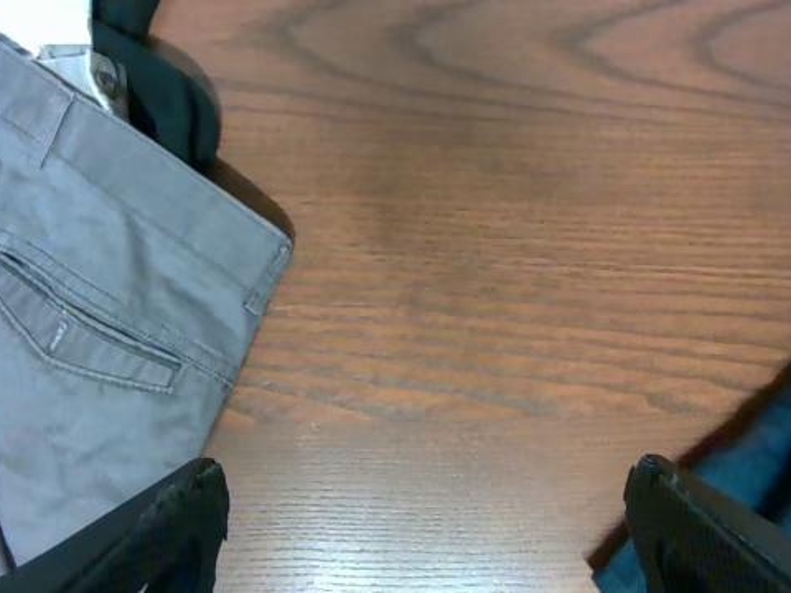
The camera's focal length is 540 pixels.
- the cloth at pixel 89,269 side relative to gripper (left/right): left
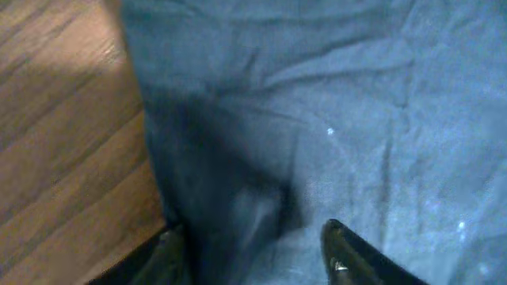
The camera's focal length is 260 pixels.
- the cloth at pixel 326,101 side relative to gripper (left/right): right
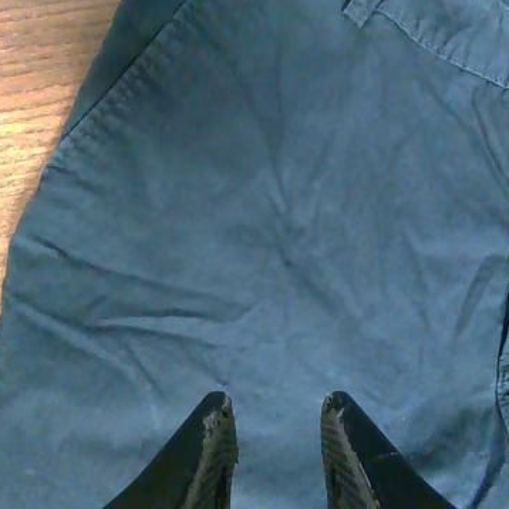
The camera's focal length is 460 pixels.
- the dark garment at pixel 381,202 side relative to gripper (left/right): right
